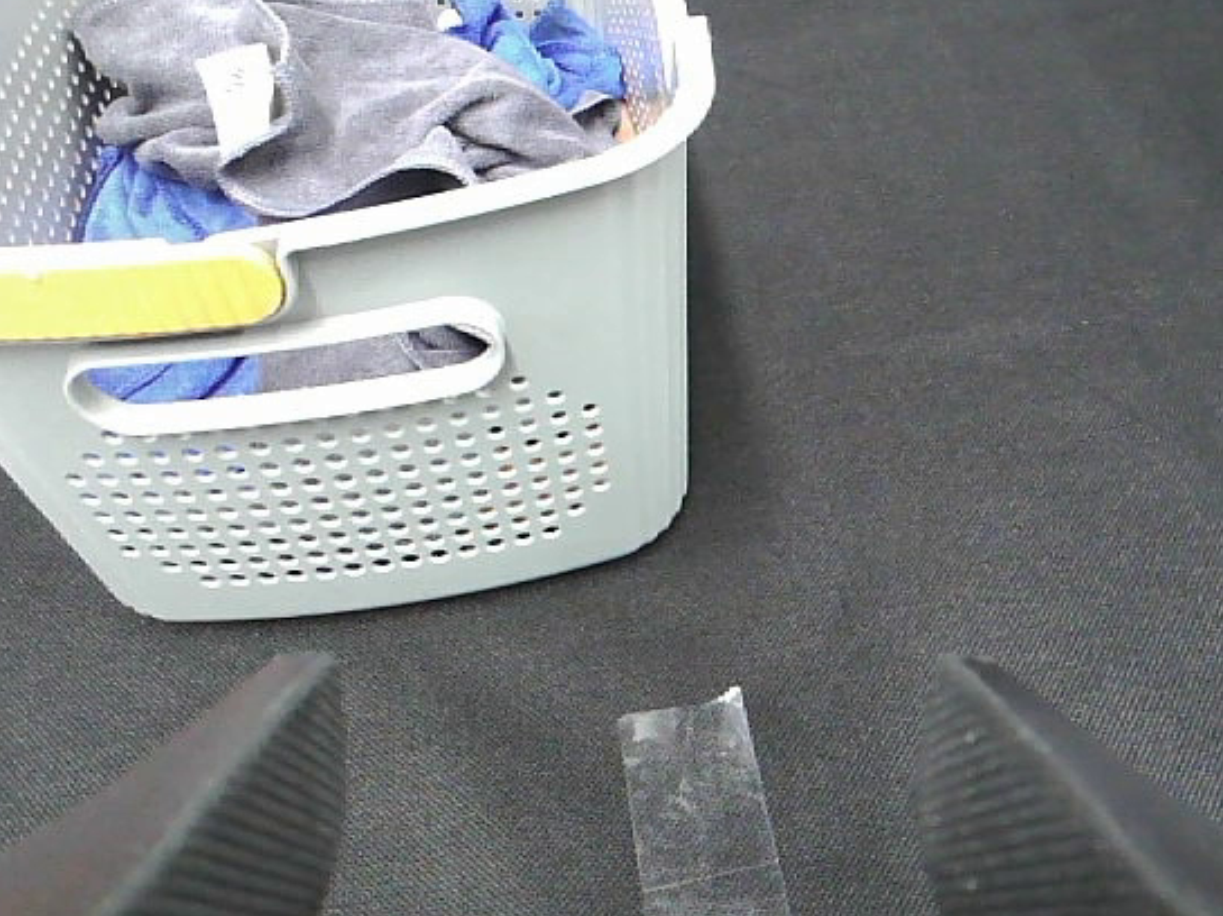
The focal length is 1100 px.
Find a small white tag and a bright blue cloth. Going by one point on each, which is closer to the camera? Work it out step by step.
Small white tag: at (241, 88), depth ≈ 42.0 cm
Bright blue cloth: at (541, 41), depth ≈ 59.6 cm
Comparison: 42.0 < 59.6
Answer: small white tag
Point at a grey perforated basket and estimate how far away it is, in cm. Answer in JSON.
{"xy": [373, 481], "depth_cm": 35.2}
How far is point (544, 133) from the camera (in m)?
0.443
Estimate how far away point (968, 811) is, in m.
0.108
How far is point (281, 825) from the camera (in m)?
0.101
